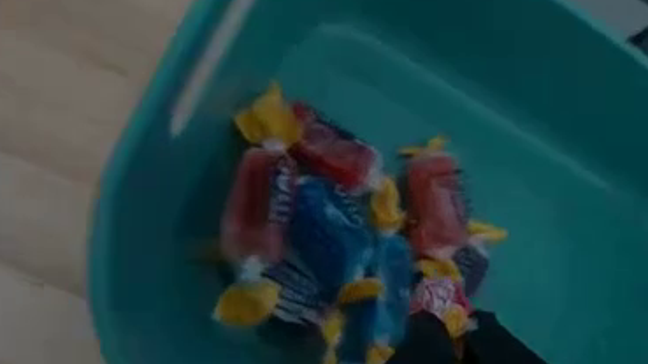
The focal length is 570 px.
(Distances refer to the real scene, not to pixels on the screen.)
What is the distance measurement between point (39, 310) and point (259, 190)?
0.067 metres

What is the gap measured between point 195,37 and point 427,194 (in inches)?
3.97

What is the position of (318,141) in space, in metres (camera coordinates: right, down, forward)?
(-0.001, -0.012, 0.173)

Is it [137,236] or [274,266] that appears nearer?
[137,236]

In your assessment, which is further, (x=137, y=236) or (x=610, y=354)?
(x=610, y=354)

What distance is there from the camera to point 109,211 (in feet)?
0.304

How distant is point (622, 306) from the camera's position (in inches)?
8.03

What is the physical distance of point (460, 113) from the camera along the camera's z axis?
20.0cm

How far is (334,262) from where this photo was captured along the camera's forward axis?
0.536 feet

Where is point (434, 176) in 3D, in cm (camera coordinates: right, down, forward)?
(3.7, -0.2, 18.6)

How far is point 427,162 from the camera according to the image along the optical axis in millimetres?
189

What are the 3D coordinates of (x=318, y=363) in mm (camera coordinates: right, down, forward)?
(-1, 53, 166)

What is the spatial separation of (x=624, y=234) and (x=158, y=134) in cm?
18.1

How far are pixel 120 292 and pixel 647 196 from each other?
19.4 cm

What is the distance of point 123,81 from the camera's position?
6.96 inches

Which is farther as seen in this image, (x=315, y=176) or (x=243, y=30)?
(x=315, y=176)

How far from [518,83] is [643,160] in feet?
0.184

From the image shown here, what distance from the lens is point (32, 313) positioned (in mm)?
157

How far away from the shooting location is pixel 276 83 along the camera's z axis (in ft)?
0.581

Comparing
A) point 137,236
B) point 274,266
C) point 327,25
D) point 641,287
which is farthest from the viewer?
point 641,287

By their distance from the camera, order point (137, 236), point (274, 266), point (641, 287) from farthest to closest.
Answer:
1. point (641, 287)
2. point (274, 266)
3. point (137, 236)

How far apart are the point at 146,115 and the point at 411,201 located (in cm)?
10.6

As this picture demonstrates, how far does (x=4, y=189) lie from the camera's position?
162 millimetres
